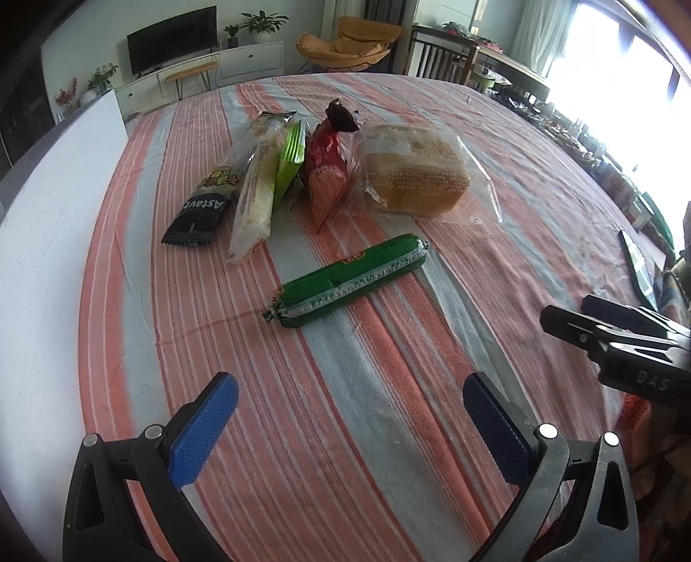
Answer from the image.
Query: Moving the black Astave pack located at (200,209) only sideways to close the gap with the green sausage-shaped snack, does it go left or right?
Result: right
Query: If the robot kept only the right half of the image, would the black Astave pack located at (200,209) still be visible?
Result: no
